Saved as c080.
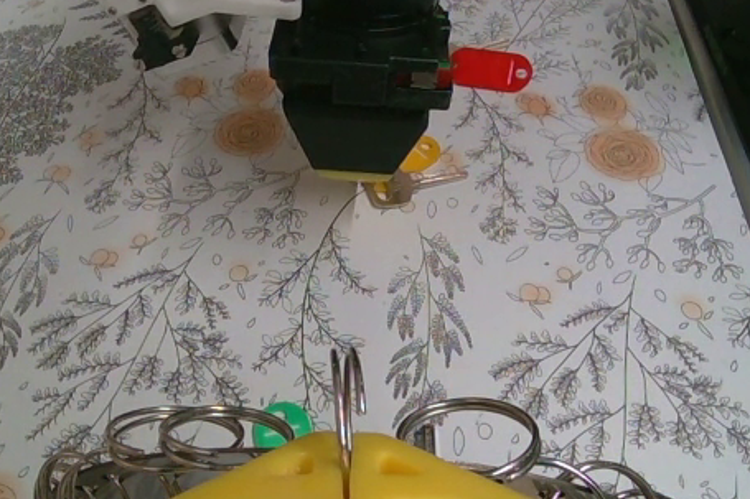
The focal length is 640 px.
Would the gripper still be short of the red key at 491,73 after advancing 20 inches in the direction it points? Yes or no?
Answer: No
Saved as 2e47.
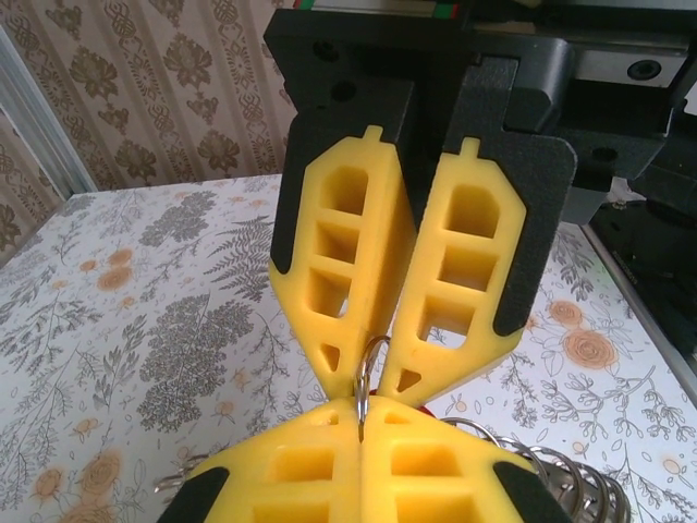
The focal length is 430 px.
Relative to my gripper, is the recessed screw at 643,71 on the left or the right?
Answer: In this image, the recessed screw at 643,71 sits on the gripper's right.
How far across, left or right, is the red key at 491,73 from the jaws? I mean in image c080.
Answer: The off-center distance of the red key at 491,73 from the gripper centerline is 3.5 inches to the right.
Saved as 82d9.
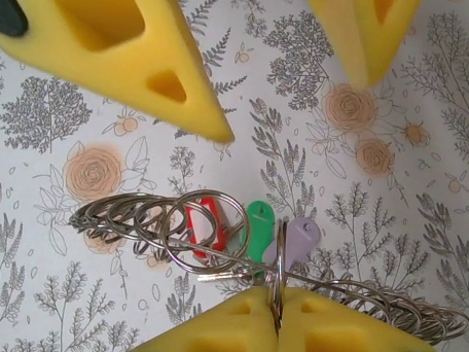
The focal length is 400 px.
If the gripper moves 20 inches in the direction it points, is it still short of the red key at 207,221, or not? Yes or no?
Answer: No
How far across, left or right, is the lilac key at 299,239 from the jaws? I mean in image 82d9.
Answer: Measured sideways from the fingers, the position of the lilac key at 299,239 is 0.8 inches to the right.
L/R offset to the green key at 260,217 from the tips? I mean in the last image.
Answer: The arm's lateral step to align the jaws with the green key at 260,217 is 0.3 inches to the left.
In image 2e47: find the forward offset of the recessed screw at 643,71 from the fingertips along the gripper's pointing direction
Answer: The approach-axis offset between the TCP and the recessed screw at 643,71 is 1.3 inches.
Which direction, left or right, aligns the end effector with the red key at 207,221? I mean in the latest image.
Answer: In the photo, the red key at 207,221 is found to the left of the gripper.
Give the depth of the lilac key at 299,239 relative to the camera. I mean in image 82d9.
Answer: Measured from the camera, the lilac key at 299,239 is 10.9 inches away.
